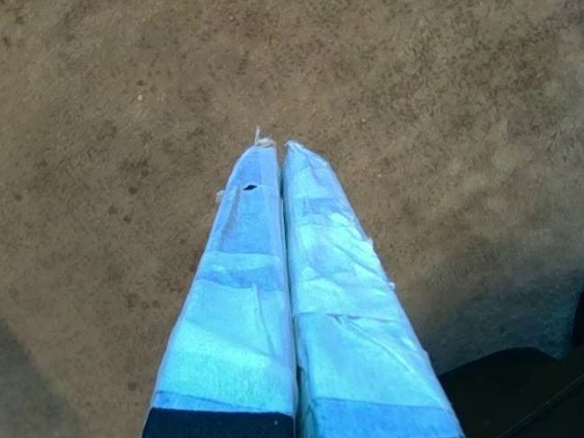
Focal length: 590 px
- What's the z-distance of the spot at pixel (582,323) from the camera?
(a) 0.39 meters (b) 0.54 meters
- (b)
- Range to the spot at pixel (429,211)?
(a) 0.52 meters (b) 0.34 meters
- (a)
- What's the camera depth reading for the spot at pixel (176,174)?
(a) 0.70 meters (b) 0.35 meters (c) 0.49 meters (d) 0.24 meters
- (c)
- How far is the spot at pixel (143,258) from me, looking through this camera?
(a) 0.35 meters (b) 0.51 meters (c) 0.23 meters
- (b)
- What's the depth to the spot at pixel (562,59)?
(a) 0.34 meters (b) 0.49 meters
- (b)
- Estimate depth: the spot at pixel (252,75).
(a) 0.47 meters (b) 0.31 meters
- (a)
